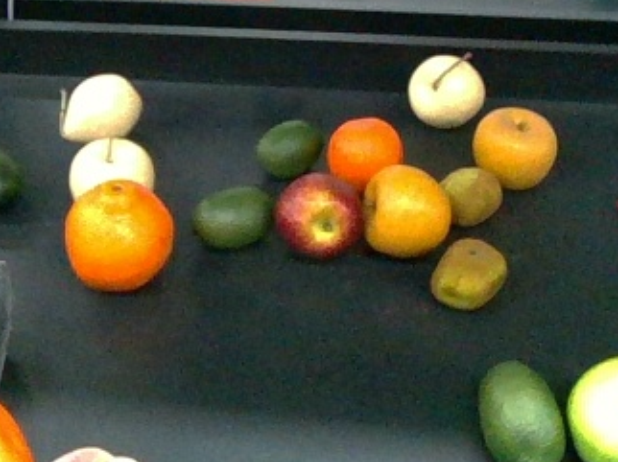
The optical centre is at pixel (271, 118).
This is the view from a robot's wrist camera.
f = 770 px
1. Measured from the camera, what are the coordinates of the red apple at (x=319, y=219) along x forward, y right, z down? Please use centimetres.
(70.3, 4.5, 9.3)
